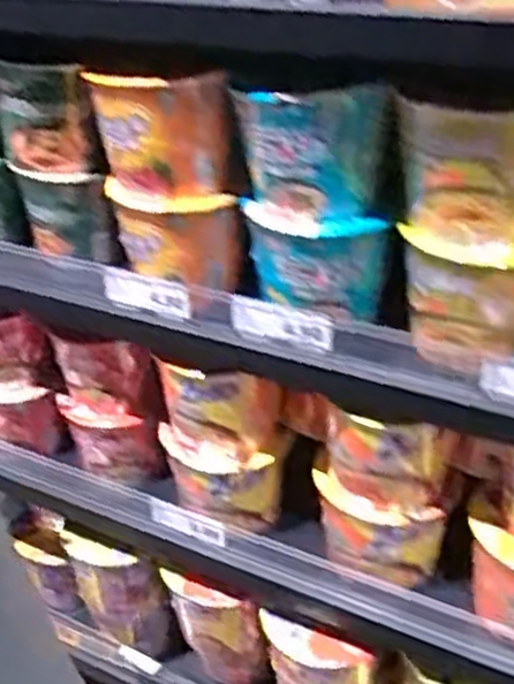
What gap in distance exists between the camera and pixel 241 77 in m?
0.648

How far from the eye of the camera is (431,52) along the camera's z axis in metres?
0.560

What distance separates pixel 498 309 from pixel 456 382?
7.0 cm

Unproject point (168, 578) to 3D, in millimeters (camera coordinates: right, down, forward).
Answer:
(-102, 275, 972)

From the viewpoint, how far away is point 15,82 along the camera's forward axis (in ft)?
2.485

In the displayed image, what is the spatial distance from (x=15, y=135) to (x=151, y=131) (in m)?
0.174

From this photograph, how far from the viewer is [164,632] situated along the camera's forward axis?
1.096m

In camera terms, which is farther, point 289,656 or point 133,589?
point 133,589

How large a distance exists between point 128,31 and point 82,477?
0.513m

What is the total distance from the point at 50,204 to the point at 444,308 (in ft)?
1.308

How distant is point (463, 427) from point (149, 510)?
409 millimetres

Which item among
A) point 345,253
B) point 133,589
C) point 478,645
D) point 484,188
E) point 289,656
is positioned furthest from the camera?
point 133,589

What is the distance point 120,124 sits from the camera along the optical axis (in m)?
0.704

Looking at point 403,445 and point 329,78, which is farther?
point 403,445

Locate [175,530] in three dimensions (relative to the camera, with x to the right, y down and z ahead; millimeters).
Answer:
(-90, 209, 930)

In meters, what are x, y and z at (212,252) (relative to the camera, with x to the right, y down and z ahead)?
(-0.040, -0.081, 0.765)

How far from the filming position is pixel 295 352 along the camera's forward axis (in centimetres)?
73.3

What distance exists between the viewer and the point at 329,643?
885 millimetres

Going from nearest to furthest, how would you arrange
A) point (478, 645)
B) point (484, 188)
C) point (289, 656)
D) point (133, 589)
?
1. point (484, 188)
2. point (478, 645)
3. point (289, 656)
4. point (133, 589)

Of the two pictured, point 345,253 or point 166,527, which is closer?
point 345,253

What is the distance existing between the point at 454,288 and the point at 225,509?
1.218 feet

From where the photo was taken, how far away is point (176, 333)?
30.67 inches

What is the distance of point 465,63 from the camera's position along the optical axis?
1.837 feet
